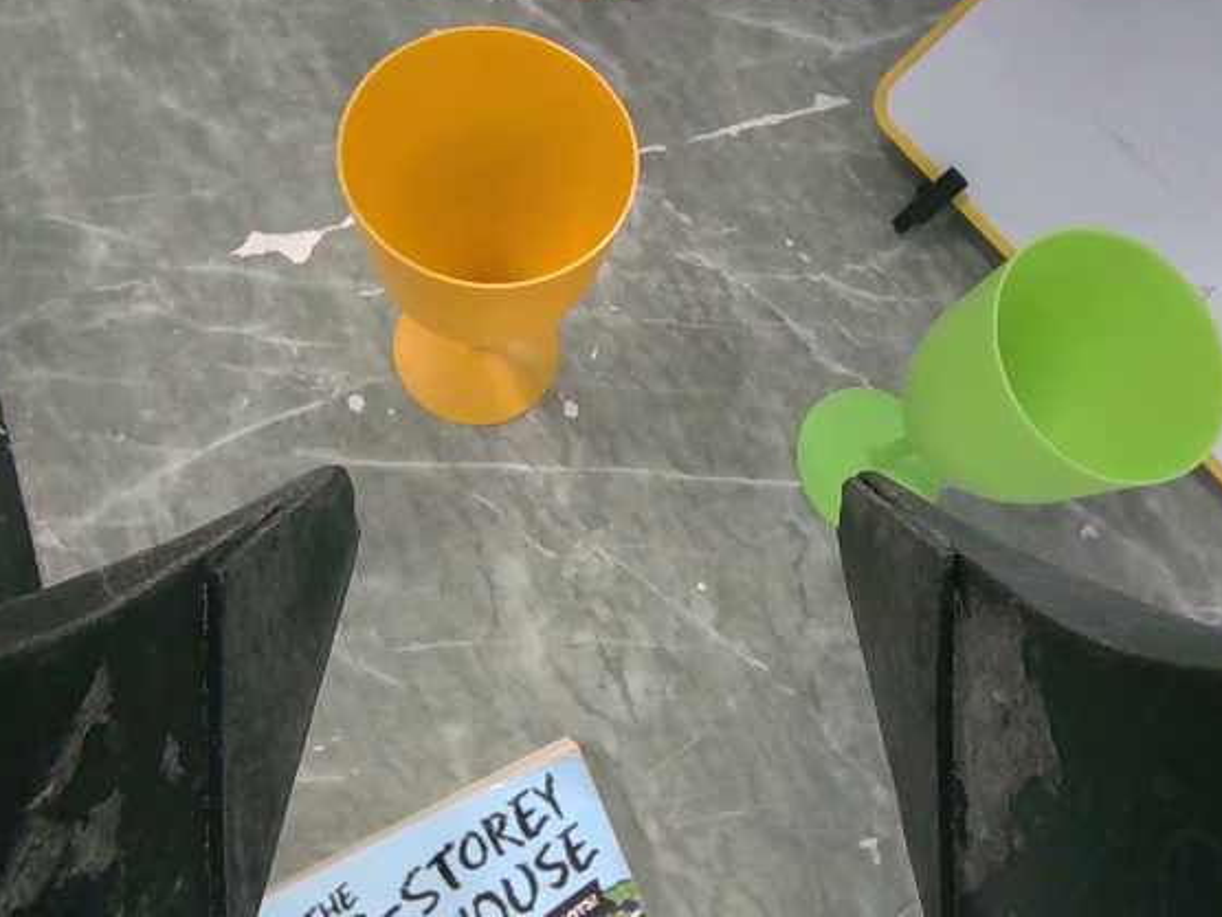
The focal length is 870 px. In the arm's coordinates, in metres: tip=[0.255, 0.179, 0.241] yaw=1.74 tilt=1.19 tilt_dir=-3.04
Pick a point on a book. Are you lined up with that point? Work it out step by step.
Book: at (517, 845)
Going straight down, the gripper lands at: (519, 581)
Offset right in the picture ≈ 0.002 m
Offset up in the picture ≈ -0.098 m
Picture right, in the arm's axes = (cos(yaw), sin(yaw)) = (cos(1.74), sin(1.74)) = (-0.168, 0.986)
Picture up, in the arm's axes = (-sin(yaw), cos(yaw)) = (-0.986, -0.168)
Move = offset right * picture right + offset up * picture up = 0.002 * (-0.168, 0.986) + (-0.098) * (-0.986, -0.168) = (0.096, 0.018) m
New position = tip + move = (0.255, 0.179) + (0.096, 0.018) = (0.351, 0.197) m
Distance to move = sqrt(0.096^2 + 0.018^2) = 0.098 m
Lined up (within 0.02 m)? 0.098 >= 0.02, so no
